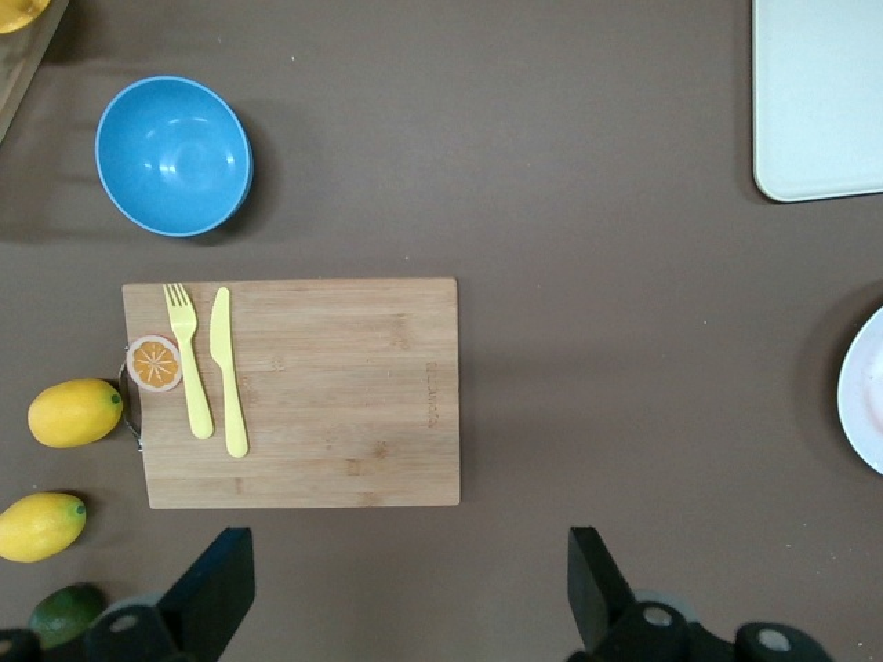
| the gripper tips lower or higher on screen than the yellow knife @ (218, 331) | Lower |
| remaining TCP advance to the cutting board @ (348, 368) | 37.1 cm |
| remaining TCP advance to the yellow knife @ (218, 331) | 36.5 cm |
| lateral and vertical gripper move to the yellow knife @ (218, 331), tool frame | 21.4 cm to the left; 3.6 cm up |
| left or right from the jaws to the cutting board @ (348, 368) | Left |
